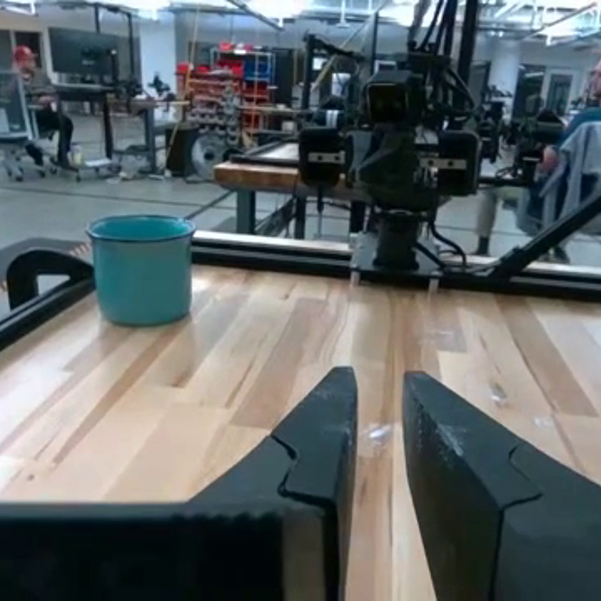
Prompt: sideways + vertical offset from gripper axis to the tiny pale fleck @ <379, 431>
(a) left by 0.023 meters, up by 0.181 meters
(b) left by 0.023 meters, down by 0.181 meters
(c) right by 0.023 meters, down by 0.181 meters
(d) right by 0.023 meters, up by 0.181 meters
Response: (c)

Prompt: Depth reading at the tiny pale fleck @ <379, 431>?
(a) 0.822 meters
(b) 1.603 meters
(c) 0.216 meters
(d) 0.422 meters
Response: (d)

